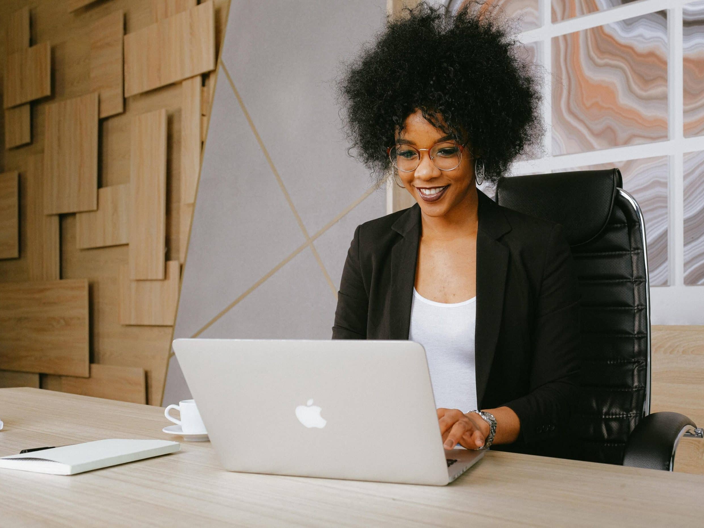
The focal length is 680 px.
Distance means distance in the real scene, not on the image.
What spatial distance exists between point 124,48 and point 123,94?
0.82 feet

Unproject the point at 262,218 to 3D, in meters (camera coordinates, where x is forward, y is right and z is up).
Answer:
(2.93, -0.39, 0.20)

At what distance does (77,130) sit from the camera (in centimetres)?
395

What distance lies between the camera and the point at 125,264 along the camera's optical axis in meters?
3.70

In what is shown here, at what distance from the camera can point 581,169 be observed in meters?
2.29

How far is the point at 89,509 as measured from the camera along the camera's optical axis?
73 centimetres

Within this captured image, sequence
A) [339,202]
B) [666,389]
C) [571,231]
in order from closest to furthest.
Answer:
[571,231], [666,389], [339,202]

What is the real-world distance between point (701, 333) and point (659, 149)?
577 mm

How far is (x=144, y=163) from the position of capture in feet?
11.5

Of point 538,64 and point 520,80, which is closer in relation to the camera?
point 520,80

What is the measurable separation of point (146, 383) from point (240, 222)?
110cm

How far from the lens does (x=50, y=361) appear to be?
4.07 meters

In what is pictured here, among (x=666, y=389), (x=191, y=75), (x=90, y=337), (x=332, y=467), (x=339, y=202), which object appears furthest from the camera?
(x=90, y=337)

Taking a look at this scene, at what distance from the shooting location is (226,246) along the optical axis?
3.04 metres

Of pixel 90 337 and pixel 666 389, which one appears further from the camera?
pixel 90 337

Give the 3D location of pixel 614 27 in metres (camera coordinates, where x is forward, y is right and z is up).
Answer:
(2.19, 0.85, 0.77)

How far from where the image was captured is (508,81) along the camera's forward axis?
1.62 m

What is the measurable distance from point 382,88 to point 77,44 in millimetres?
3067

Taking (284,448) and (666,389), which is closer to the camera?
(284,448)

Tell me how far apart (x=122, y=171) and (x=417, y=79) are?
8.56 feet

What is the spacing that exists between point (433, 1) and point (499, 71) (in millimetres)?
1144

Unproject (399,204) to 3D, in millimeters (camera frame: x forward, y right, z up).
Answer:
(2540, 177, 225)

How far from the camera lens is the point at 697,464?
6.32ft
